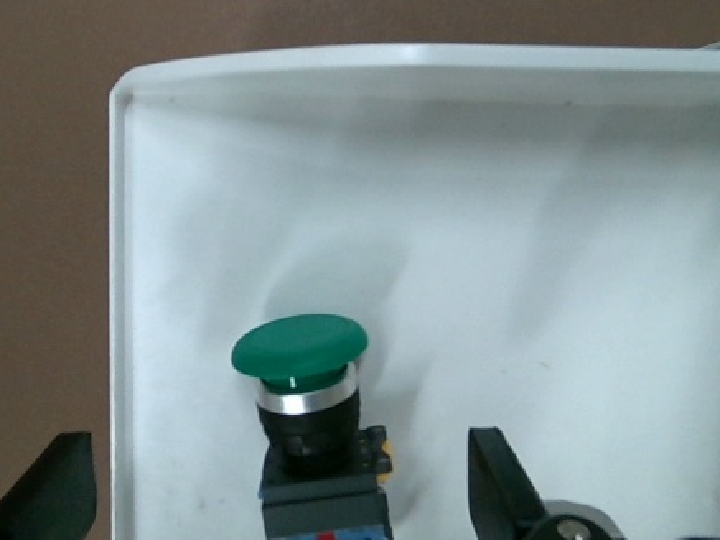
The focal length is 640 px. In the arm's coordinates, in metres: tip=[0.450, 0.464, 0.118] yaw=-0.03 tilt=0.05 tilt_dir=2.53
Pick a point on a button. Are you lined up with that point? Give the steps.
Button: at (302, 427)
Where the gripper would land: (284, 431)
Offset right in the picture: about 0.005 m
Offset up in the picture: about 0.002 m
Picture right, in the arm's axes = (cos(yaw), sin(yaw)) = (cos(-0.03), sin(-0.03)) = (1.000, -0.030)
Picture up, in the arm's axes = (-sin(yaw), cos(yaw)) = (0.030, 1.000)
Move = offset right * picture right + offset up * picture up = 0.005 * (1.000, -0.030) + 0.002 * (0.030, 1.000) = (0.005, 0.002) m
Target = tip + move = (0.450, 0.464) + (0.005, 0.002) = (0.455, 0.466) m
Distance to move = sqrt(0.005^2 + 0.002^2) = 0.005 m
Lined up (within 0.02 m)? 0.005 < 0.02, so yes
